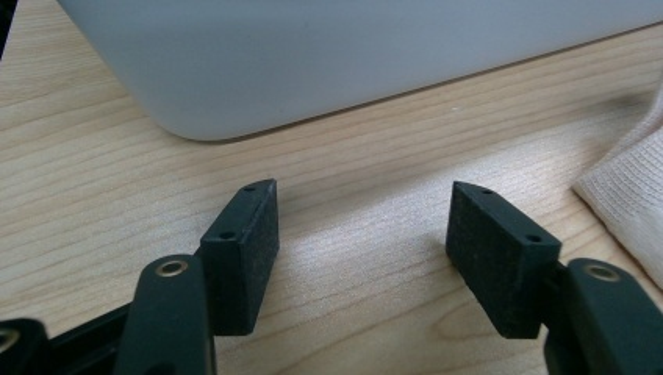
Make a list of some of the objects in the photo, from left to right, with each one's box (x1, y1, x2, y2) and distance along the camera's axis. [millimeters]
white plastic bin: [59, 0, 663, 141], 95 mm
beige cloth: [574, 86, 663, 288], 106 mm

